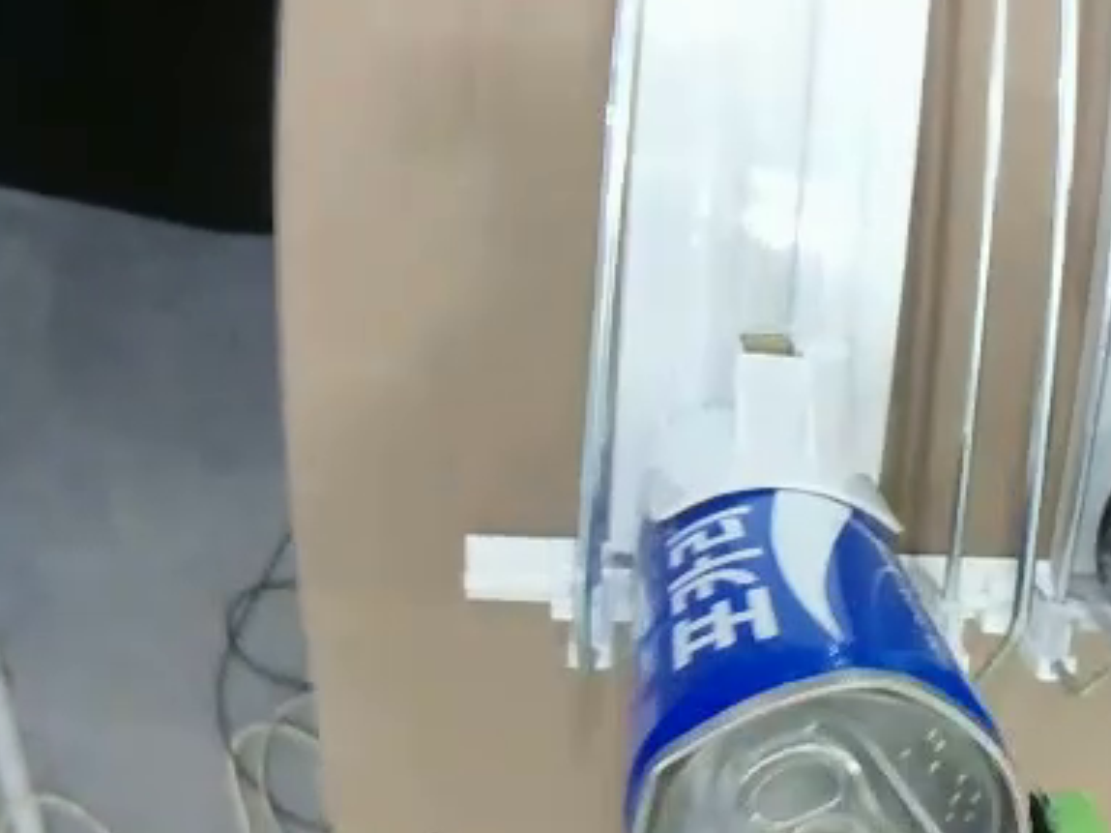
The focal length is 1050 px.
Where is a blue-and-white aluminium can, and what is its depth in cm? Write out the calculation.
Pixel: (822, 788)
Edge pixels: (628, 811), (963, 673)
Apparent size = √((963 - 628)² + (811 - 673)²) = 362 px
Actual size ≈ 4.6 cm
Depth = focal length × actual size / apparent size = 1050 × 4.6 / 362 = 13.3 cm
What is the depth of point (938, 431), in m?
0.26
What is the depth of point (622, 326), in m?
0.24
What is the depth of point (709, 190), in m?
0.23
